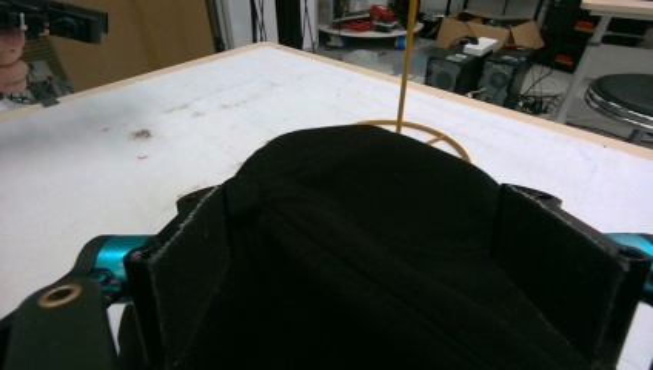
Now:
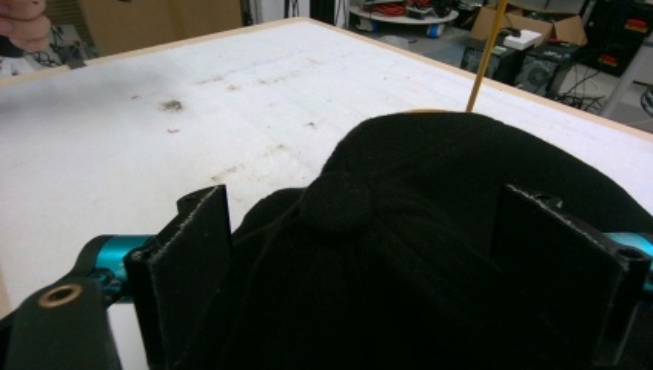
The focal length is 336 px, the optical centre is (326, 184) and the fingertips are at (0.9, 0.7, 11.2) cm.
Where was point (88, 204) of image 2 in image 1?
[66, 227]
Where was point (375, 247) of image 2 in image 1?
[264, 225]
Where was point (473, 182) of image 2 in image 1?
[360, 178]
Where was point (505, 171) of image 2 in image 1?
[387, 168]
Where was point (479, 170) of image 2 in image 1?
[365, 168]
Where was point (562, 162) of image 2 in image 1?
[434, 157]
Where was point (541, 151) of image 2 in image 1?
[415, 150]
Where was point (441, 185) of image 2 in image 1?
[332, 182]
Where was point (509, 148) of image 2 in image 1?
[388, 150]
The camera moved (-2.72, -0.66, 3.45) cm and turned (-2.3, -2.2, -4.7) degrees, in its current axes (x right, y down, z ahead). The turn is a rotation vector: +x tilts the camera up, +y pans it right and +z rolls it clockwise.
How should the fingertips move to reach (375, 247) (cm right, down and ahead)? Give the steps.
Match in image 1: (264, 225)
Lens distortion: small
Without the rotation = (264, 225) rotated by (2.3, 2.2, 4.7) degrees = (275, 207)
Disparity in x = 275 - 375 = -100 px
Pixels from centre = 275 - 326 = -51 px
Depth = (focal length * move right - pixels from centre * move ahead) / disparity = (336 * (-2.72) - (-51) * 3.45) / (-100) = (-913.92 - (-175.95)) / (-100) = -737.97 / (-100) = 7.4 cm
Right of the camera = (x - centre x) * depth / focal length = (375 - 326) * 7.4 / 336 = 1.1 cm
Down from the camera = (y - centre y) * depth / focal length = (247 - 184) * 7.4 / 336 = 1.4 cm
Offset = (right, down, depth) - fingertips = (1.1, 1.4, 7.4) - (0.9, 0.7, 11.2) = (0.2, 0.7, -3.8) cm
Would the fingertips close on that exact spot? maybe
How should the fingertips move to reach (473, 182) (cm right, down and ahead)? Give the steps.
Match in image 1: (360, 178)
Lens distortion: small
Without the rotation = (360, 178) rotated by (2.3, 2.2, 4.7) degrees = (374, 168)
Disparity in x = 374 - 473 = -99 px
Pixels from centre = 374 - 326 = 48 px
Depth = (focal length * move right - pixels from centre * move ahead) / disparity = (336 * (-2.72) - 48 * 3.45) / (-99) = (-913.92 - 165.6) / (-99) = -1079.52 / (-99) = 10.9 cm
Right of the camera = (x - centre x) * depth / focal length = (473 - 326) * 10.9 / 336 = 4.8 cm
Down from the camera = (y - centre y) * depth / focal length = (182 - 184) * 10.9 / 336 = -0.1 cm
Offset = (right, down, depth) - fingertips = (4.8, -0.1, 10.9) - (0.9, 0.7, 11.2) = (3.9, -0.8, -0.3) cm
Would the fingertips close on that exact spot? maybe
